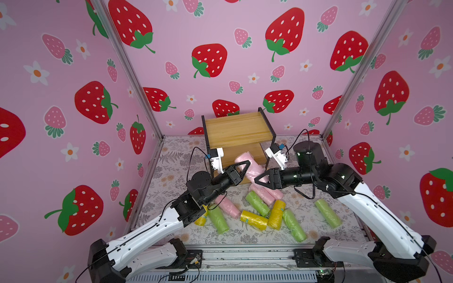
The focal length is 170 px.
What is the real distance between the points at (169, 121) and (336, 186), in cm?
106.3
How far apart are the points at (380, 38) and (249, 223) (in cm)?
103.5
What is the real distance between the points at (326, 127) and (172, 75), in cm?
105.4
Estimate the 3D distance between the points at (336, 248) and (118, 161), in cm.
98.0
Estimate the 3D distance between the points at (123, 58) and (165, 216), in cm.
79.3
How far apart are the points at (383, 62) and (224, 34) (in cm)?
73.8
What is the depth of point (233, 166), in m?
0.581
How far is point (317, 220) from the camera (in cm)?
86.3
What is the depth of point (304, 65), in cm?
89.9
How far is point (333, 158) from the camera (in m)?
1.163
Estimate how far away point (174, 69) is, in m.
0.911
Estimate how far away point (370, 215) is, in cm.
40.6
